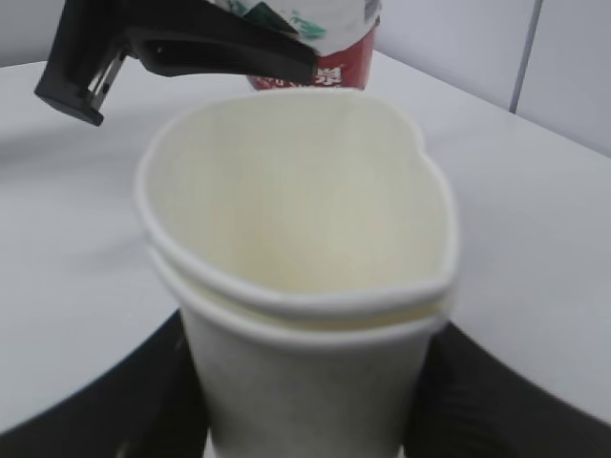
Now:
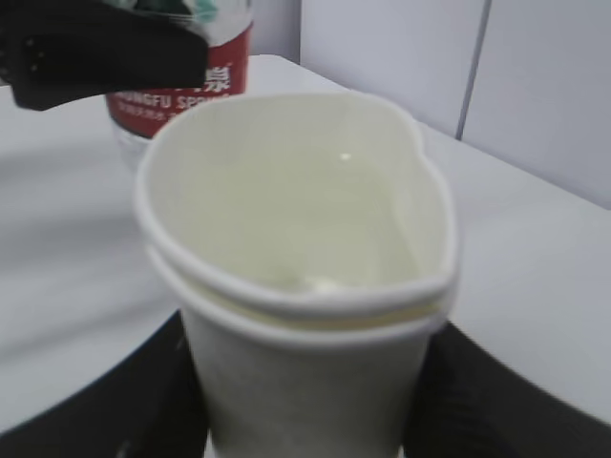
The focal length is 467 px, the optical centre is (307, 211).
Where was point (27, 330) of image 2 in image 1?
[106, 294]
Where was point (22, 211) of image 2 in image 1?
[91, 180]
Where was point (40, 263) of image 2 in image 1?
[113, 231]
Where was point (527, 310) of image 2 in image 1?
[597, 292]
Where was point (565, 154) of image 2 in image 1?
out of view
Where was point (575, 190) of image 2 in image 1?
out of view
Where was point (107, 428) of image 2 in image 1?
on the gripper
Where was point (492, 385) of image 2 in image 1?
on the gripper
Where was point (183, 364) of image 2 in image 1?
on the gripper
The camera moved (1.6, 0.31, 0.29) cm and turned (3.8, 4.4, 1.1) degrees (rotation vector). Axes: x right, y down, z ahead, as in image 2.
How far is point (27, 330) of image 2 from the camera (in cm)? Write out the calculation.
Match in image 1: (106, 294)
Lens distortion: small
Corrected for the turn = (106, 294) rotated by (-3.8, -4.4, -1.1) degrees = (61, 335)
Shift in x = 61 - 27 = 34 px
Pixels from centre = 61 - 307 = -246 px
Depth = (focal length · move right - pixels from centre · move ahead) / shift = (467 · 1.6 - (-246) · 0.29) / 34 = (747.2 - (-71.34)) / 34 = 818.54 / 34 = 24.1 cm
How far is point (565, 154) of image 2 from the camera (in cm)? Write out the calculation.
Match in image 1: out of view, so can't triangulate
Depth ≈ 37.4 cm
